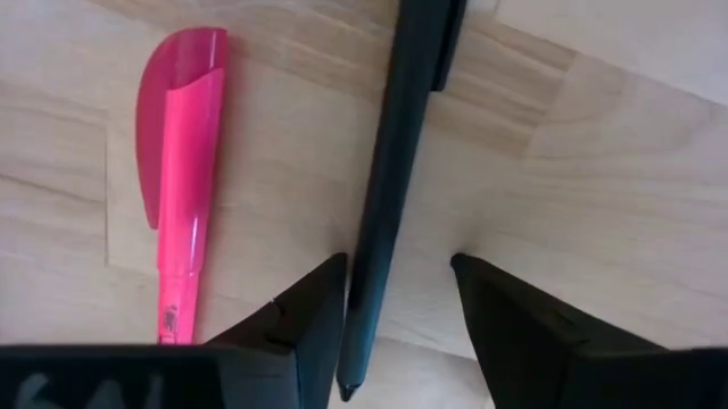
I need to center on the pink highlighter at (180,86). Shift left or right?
Left.
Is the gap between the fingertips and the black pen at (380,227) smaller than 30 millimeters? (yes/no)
Yes.
